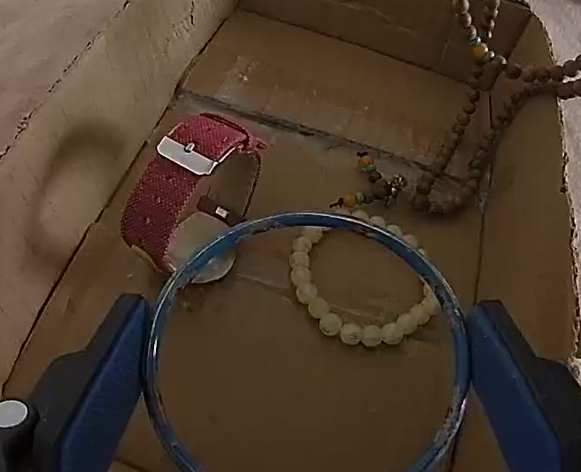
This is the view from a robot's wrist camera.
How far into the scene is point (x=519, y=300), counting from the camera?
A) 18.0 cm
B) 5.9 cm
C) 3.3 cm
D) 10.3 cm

A

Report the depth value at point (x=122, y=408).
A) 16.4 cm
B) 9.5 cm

B

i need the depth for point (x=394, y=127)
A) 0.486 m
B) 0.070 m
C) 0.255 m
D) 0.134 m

C

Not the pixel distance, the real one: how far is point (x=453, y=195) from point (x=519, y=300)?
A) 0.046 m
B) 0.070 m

B

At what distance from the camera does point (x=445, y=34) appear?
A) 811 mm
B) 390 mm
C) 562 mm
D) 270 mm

D

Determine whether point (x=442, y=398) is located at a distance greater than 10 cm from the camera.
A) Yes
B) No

A

